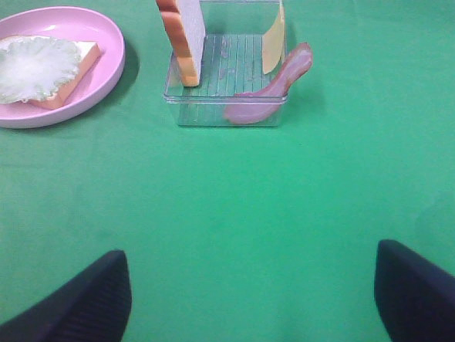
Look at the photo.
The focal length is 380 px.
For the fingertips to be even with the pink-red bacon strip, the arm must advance 29.1 centimetres.
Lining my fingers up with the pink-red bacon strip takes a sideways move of 5.7 centimetres right.
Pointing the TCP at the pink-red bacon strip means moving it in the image up.
